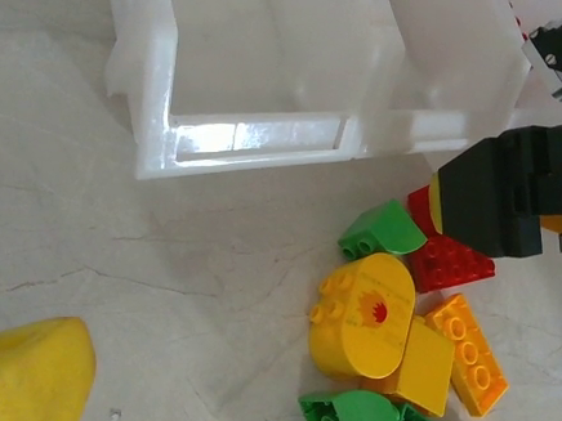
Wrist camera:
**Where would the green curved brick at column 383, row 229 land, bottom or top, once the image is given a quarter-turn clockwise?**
bottom

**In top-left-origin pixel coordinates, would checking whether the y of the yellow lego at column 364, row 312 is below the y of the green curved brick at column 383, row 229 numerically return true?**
no

